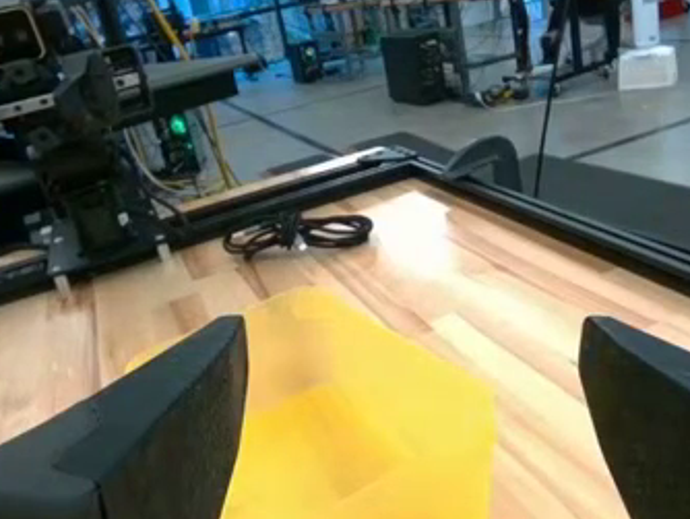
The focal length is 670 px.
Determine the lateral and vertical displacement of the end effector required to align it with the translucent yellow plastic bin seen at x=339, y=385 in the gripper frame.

To line the gripper up with the translucent yellow plastic bin seen at x=339, y=385 in its own frame, it should move 2.3 centimetres left and 19.3 centimetres down.

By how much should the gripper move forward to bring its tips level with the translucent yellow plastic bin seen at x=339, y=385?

The forward distance from the fingertips along the gripper's pointing direction to the translucent yellow plastic bin seen at x=339, y=385 is 27.1 centimetres.

